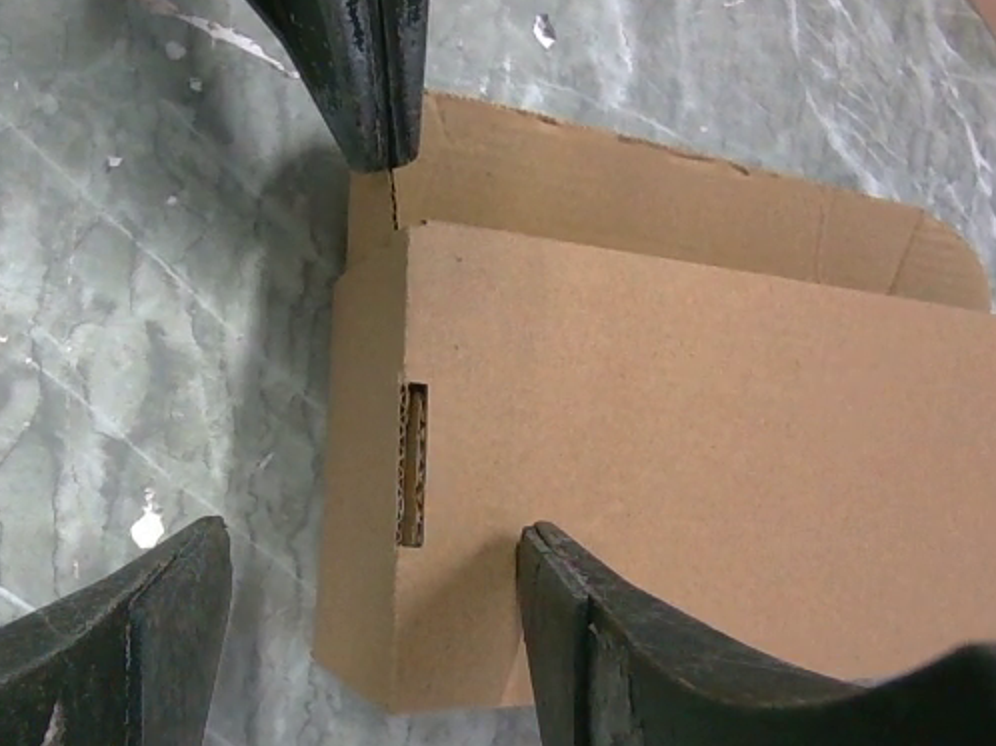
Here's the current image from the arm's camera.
sideways move to the larger brown cardboard box at (643, 375): right 0.05 meters
the larger brown cardboard box at (643, 375) depth along approach from the fingertips: 0.03 meters
